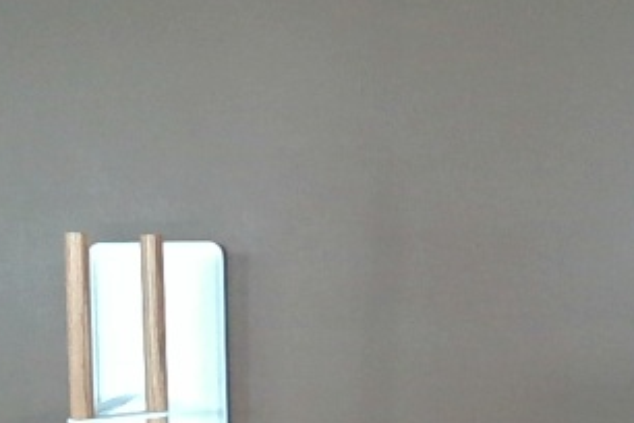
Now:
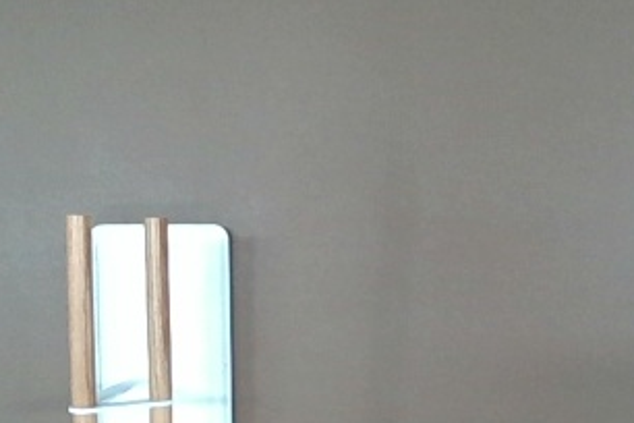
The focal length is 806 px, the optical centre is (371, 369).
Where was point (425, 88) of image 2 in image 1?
[412, 106]
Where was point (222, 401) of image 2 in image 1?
[218, 413]
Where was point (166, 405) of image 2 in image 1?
[162, 416]
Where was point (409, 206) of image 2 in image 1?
[398, 221]
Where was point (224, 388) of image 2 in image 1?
[220, 401]
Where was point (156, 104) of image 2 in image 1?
[151, 125]
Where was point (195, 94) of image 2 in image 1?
[190, 115]
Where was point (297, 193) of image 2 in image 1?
[289, 210]
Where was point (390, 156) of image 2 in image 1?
[379, 173]
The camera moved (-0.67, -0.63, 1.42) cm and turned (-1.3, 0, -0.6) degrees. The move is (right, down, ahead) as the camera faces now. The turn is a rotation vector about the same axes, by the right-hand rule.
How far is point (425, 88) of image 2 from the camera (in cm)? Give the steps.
In image 1: (412, 106)
Lens distortion: small
Corrected for the turn = (412, 106) rotated by (1.3, 0, 0.6) degrees = (415, 86)
Disparity in x = 415 - 425 = -10 px
Pixels from centre = 415 - 371 = 44 px
Depth = (focal length * move right - pixels from centre * move ahead) / disparity = (806 * (-0.67) - 44 * 1.42) / (-10) = (-540.02 - 62.48) / (-10) = -602.5 / (-10) = 60.2 cm
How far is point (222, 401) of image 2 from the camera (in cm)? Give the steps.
In image 1: (218, 413)
Lens distortion: small
Corrected for the turn = (218, 413) rotated by (1.3, 0, 0.6) degrees = (218, 393)
Disparity in y = 393 - 401 = -8 px, too small to triangulate
Estimated depth: about 62.0 cm
